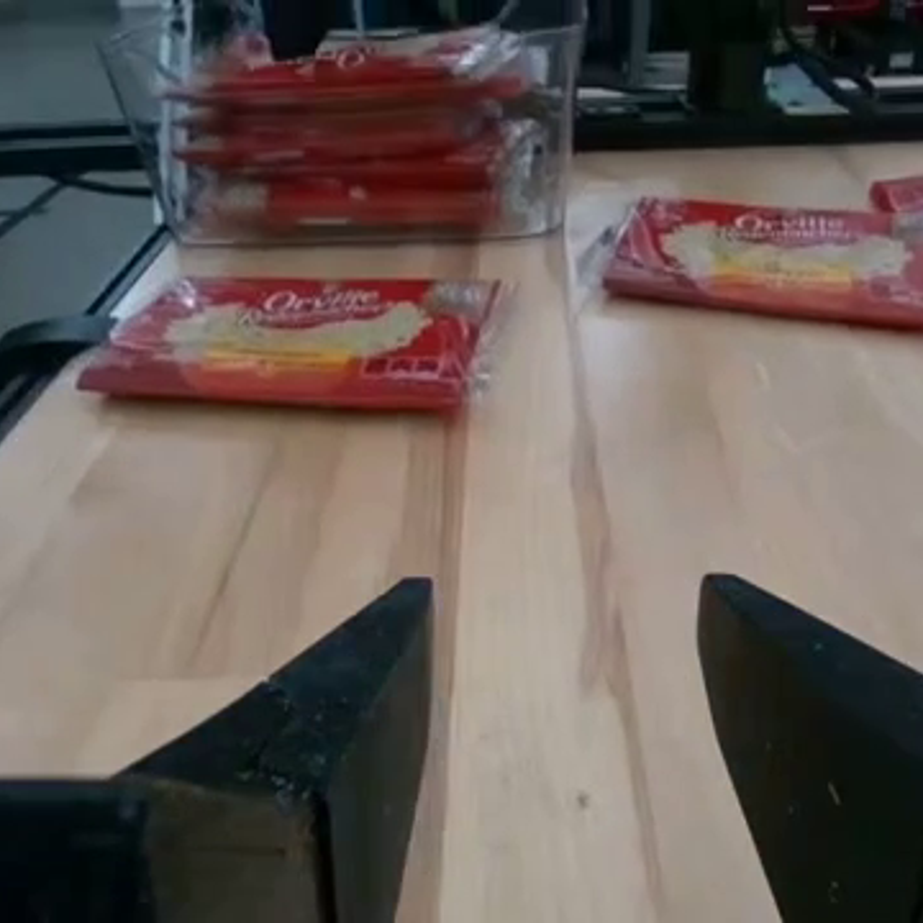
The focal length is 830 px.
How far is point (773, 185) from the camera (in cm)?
50.5
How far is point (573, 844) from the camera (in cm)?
18.0
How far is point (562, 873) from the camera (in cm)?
17.5
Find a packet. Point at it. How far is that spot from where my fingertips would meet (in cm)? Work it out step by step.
Where the fingertips would meet: pixel (563, 605), depth ≈ 10.9 cm
Packet: pixel (367, 344), depth ≈ 33.5 cm
Forward = object depth − fingertip depth = 33.5 − 10.9 = 22.6 cm
Right of the fingertips ≈ -5.7 cm
Down from the fingertips ≈ -6.7 cm
Distance = √(forward² + right² + down²) = √(22.6² + (-5.7)² + (-6.7)²) = 24.3 cm
